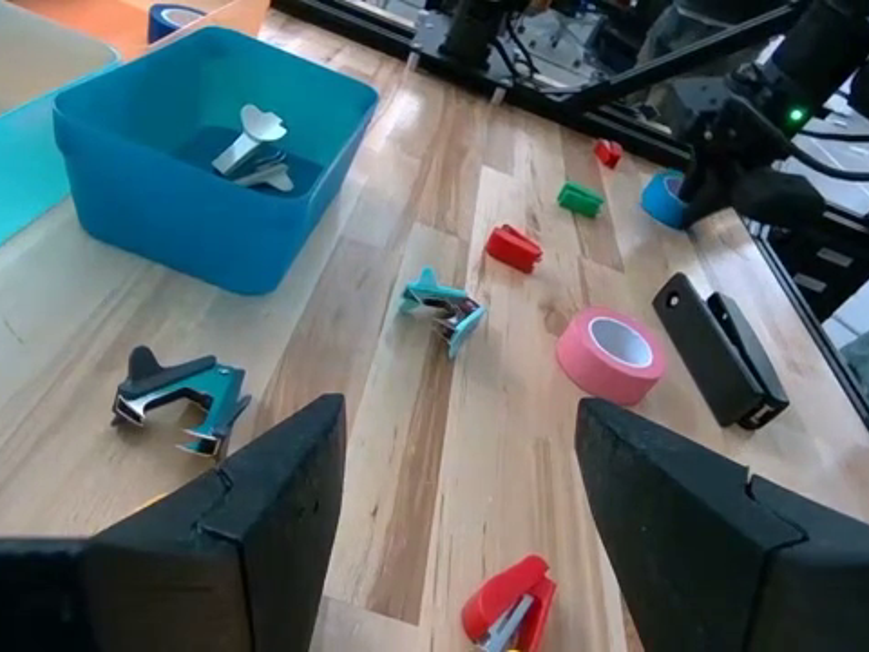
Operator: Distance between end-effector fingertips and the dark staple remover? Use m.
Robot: 0.163 meters.
